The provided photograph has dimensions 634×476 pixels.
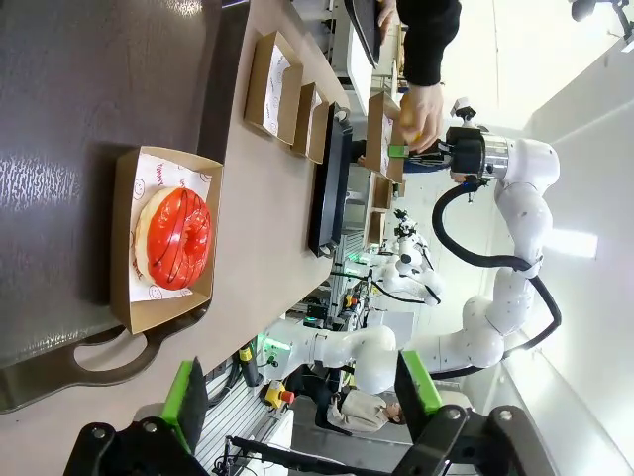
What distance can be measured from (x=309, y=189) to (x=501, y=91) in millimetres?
3983

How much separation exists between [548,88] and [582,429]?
3.63 metres

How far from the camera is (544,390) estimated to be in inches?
88.27

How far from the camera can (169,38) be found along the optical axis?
0.928 ft

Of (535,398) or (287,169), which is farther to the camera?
(535,398)

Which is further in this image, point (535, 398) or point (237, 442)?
point (535, 398)

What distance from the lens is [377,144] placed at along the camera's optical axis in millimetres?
577

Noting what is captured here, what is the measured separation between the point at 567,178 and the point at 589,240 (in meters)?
0.68

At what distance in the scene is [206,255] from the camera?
0.34 metres

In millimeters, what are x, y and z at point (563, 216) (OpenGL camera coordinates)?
(2087, 234, -2456)

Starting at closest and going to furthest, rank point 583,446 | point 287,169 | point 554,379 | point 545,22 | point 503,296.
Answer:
point 287,169, point 503,296, point 583,446, point 554,379, point 545,22

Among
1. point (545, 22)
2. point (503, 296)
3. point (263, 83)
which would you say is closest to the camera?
point (263, 83)

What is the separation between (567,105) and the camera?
2372 millimetres

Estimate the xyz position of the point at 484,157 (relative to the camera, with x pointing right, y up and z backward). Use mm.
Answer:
(338, 170, -627)

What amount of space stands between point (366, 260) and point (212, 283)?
2.51 m

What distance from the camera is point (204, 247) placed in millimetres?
338

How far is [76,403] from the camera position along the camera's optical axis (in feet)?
0.75

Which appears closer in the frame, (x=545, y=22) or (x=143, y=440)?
(x=143, y=440)

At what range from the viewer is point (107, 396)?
26.5 centimetres

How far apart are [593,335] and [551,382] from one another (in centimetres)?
61.9

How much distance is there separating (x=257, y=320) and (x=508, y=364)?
340.4cm

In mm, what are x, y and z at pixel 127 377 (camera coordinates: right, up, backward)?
(-145, -105, -246)

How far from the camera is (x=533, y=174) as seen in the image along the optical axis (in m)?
0.60
